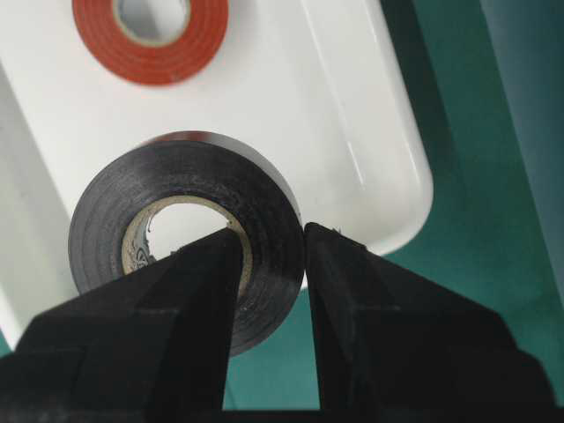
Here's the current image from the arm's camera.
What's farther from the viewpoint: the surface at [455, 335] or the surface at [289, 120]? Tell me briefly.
The surface at [289, 120] sits farther back.
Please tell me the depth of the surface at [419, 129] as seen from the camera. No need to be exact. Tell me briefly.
Maybe 328 millimetres.
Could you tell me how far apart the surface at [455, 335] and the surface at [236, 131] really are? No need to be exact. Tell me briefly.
The distance is about 240 millimetres.
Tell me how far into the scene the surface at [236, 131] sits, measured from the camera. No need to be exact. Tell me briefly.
About 307 millimetres from the camera.
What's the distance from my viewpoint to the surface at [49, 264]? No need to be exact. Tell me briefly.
Somewhere near 297 millimetres.
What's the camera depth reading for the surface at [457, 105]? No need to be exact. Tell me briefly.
The camera is 330 millimetres from the surface at [457, 105].
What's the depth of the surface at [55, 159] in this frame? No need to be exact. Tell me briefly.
Depth: 292 millimetres.
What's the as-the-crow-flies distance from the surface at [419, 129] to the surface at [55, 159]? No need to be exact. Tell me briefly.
Roughly 199 millimetres.
